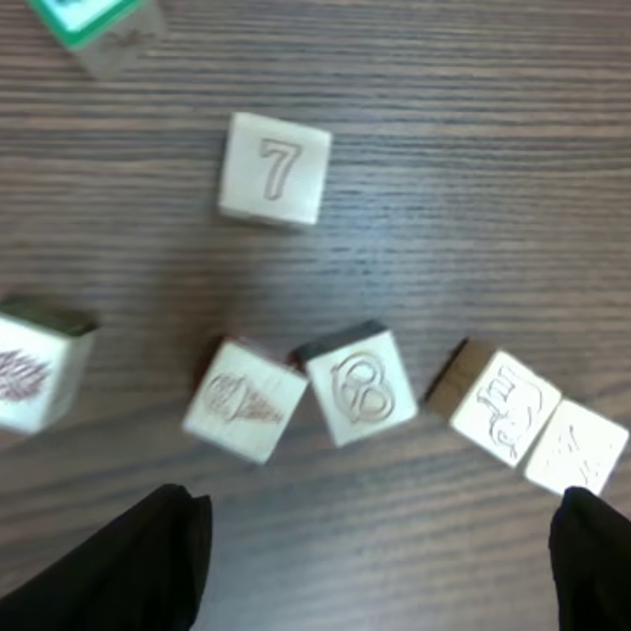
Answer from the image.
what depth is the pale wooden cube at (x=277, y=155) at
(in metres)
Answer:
Looks like 0.172 metres.
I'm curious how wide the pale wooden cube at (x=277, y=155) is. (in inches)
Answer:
That'd be about 1.2 inches.
